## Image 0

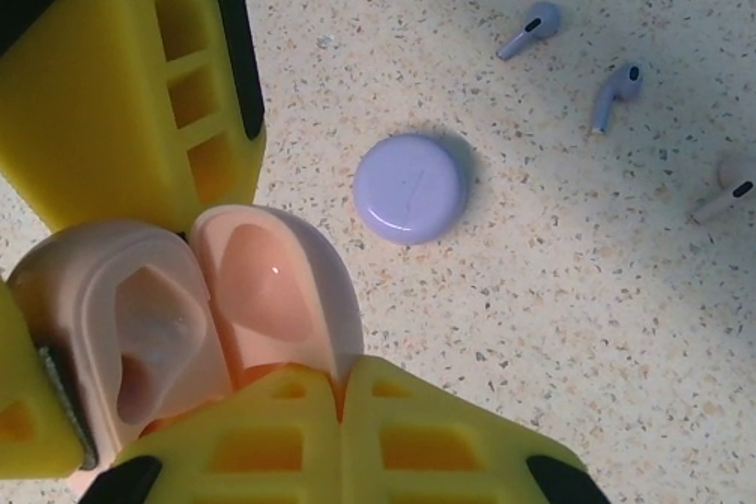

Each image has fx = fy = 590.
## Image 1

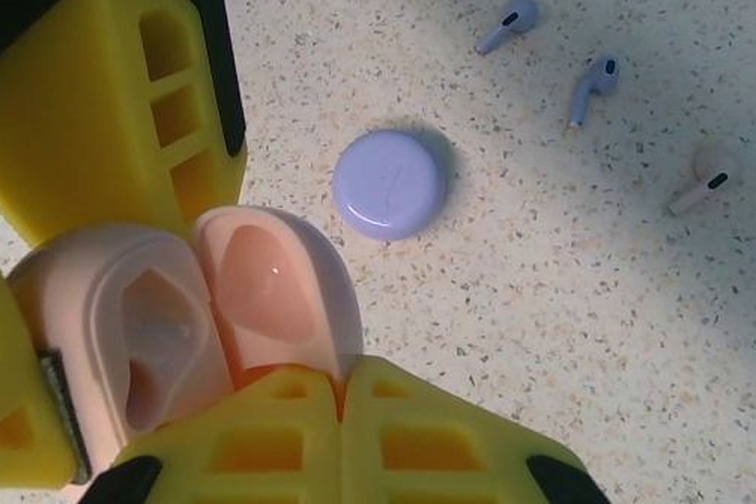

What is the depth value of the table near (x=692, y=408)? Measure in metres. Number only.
0.216
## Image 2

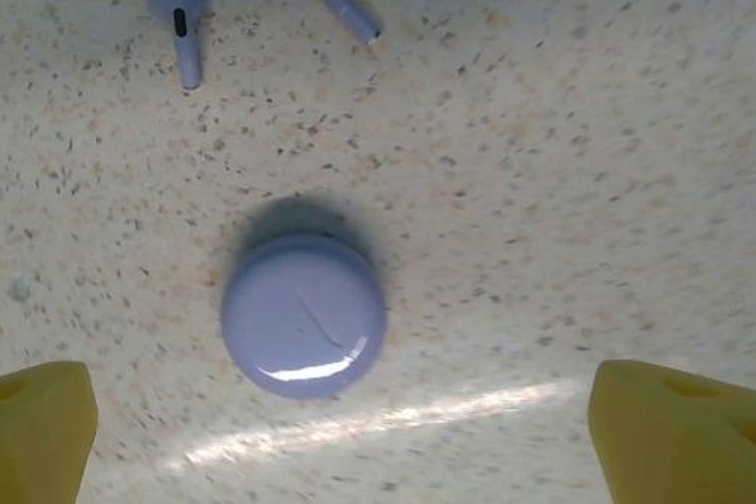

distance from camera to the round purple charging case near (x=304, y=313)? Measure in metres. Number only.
0.166
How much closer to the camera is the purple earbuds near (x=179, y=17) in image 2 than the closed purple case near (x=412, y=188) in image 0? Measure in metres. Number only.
0.088
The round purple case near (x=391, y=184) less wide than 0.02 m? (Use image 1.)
No.
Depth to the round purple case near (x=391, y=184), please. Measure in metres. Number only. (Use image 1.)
0.249
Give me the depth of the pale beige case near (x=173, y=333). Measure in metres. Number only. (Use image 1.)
0.082
